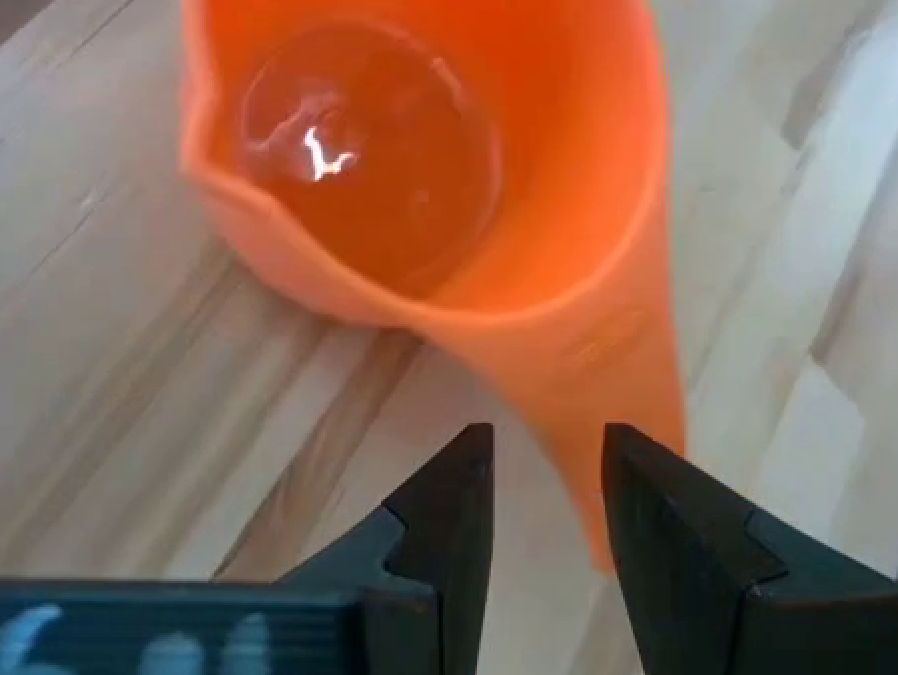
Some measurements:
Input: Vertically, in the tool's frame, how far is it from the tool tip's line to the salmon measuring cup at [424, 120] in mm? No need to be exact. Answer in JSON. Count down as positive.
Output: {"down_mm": -53}
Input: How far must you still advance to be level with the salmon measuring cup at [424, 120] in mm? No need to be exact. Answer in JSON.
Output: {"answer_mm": 63}
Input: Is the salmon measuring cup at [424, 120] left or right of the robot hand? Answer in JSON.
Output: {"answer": "left"}
